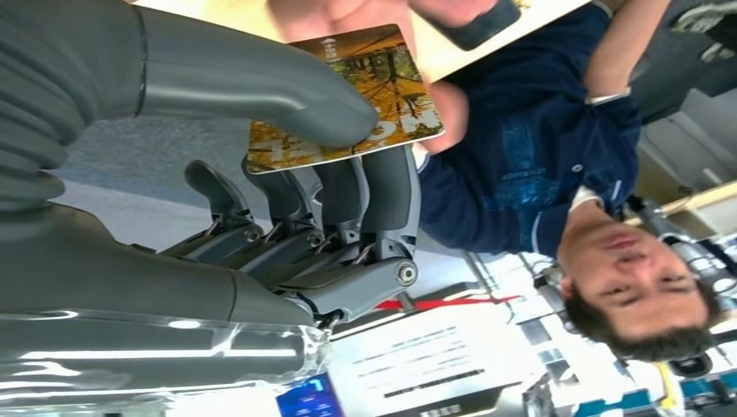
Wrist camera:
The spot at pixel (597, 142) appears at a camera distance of 795 mm.
